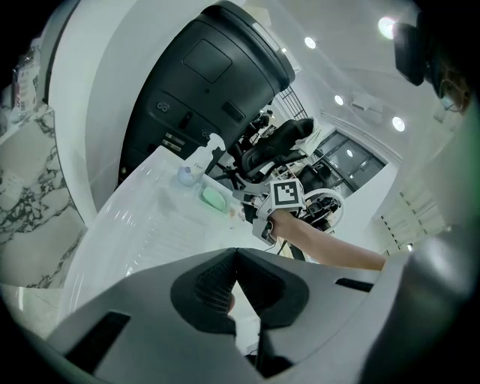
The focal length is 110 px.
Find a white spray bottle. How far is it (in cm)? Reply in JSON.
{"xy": [193, 167], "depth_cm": 27.1}
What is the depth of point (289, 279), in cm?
5.4
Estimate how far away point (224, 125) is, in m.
0.481
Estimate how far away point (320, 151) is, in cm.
510.2
